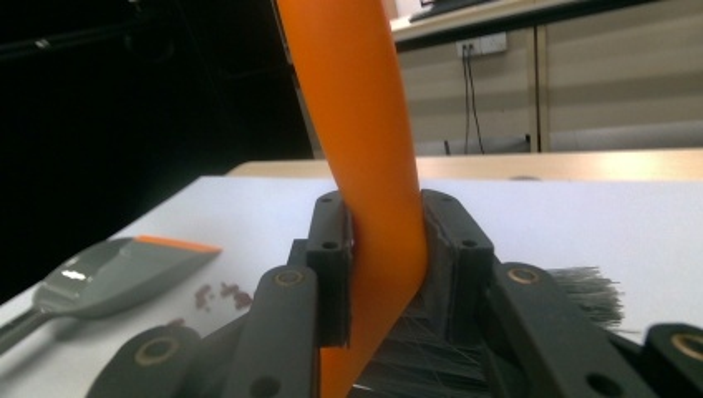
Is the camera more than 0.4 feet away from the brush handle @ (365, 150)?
No.
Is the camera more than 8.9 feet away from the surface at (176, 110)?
No.
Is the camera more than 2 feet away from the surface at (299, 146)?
Yes.
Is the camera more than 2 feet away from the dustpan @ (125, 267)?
No.
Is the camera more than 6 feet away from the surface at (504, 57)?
No.
